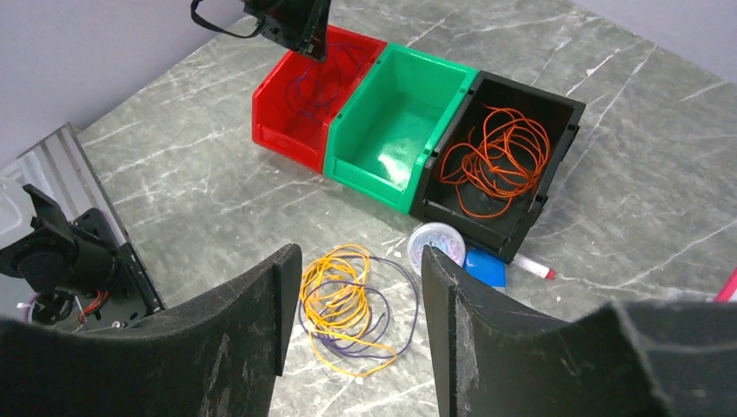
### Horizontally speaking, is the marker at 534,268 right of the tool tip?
yes

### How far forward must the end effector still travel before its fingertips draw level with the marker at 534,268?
0.127m

